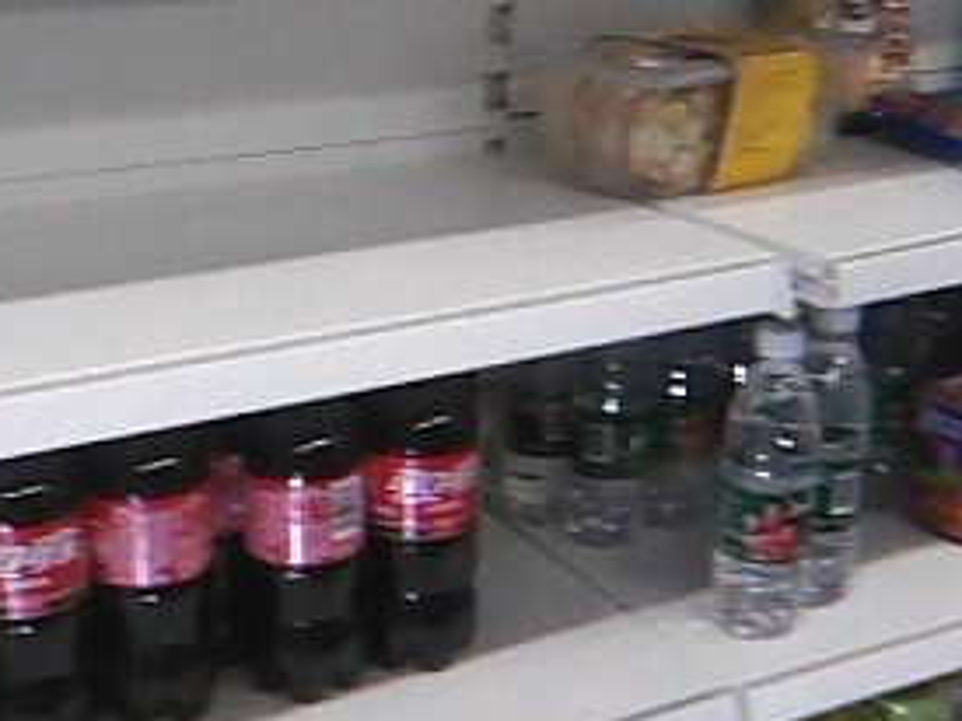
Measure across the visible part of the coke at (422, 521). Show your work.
Real size ≈ 7.2 cm
Edges: (369, 521), (477, 521)
Size in pixels = 477 - 369 = 108 px
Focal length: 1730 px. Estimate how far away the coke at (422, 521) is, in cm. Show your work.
Distance = focal length × real size / size in pixels = 1730 × 7.2 / 108 = 115.3 cm
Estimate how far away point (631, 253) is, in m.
1.049
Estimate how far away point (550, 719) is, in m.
1.116
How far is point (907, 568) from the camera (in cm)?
131.4
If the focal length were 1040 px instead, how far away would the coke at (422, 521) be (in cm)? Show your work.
Distance = focal length × real size / size in pixels = 1040 × 7.2 / 108 = 69.3 cm
